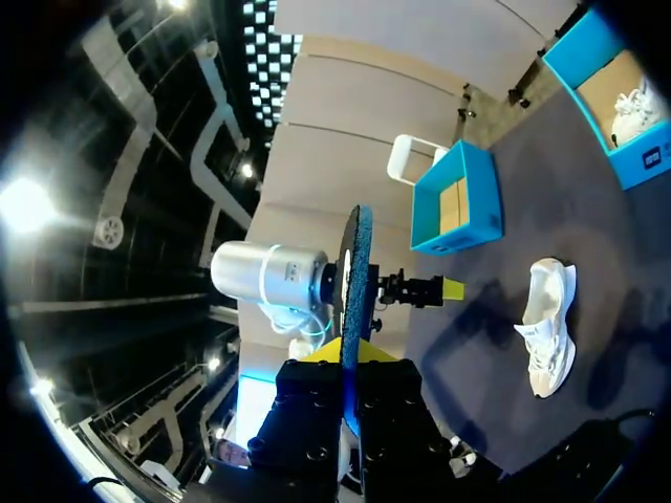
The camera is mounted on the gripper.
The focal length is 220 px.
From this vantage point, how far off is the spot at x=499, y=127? around 133.3 centimetres
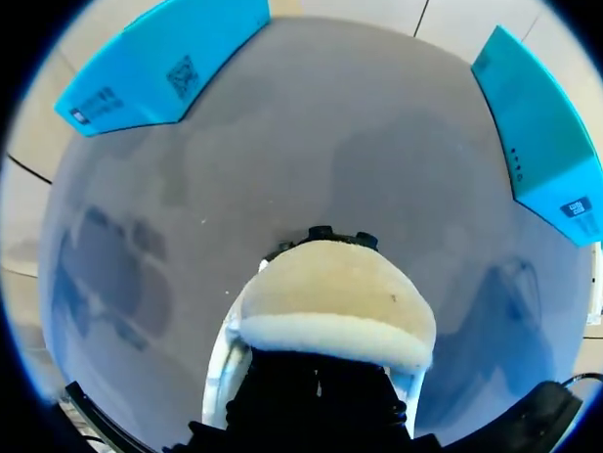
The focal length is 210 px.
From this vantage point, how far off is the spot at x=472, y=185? around 15.2 centimetres
